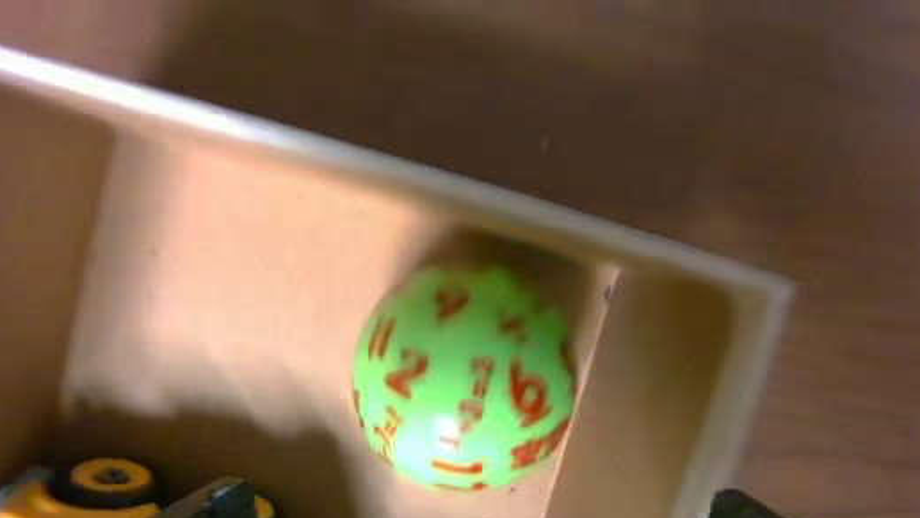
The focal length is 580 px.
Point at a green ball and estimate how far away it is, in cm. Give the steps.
Position in the image: (465, 383)
Opposite edges: (465, 267), (465, 490)
Span in the image = 490 − 267 = 223 px
Physical span ≈ 6.1 cm
Distance = focal length × physical span ÷ span in the image = 580 × 6.1 ÷ 223 = 15.9 cm
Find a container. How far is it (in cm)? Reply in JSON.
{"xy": [168, 242], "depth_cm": 20.2}
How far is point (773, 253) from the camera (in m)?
0.21
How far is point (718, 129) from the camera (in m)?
0.21
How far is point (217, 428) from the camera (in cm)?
21.0
